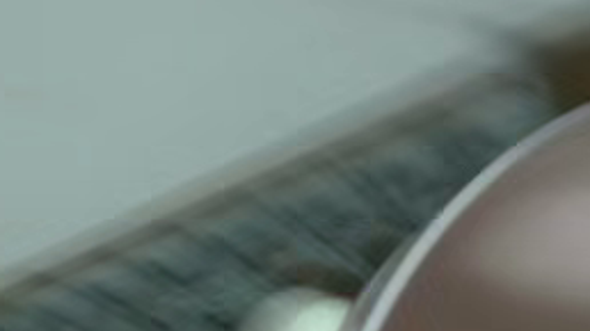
Looking through the camera, the spot at pixel <10, 202> is about 23.5 inches away.
The estimated depth of the spot at pixel <545, 65> from the camera is 18.2 inches.
In this image, the depth of the spot at pixel <344, 21> is roughly 18.4 inches.
Along the camera's viewing axis, the spot at pixel <453, 117> is 17.4 inches out.
Looking through the camera, the spot at pixel <174, 65> is about 19.3 inches away.
The distance from the spot at pixel <200, 81> to the spot at pixel <545, 65> is 8.8 inches.
As the crow flies, the spot at pixel <10, 202> to the spot at pixel <344, 21> is 12.3 inches.
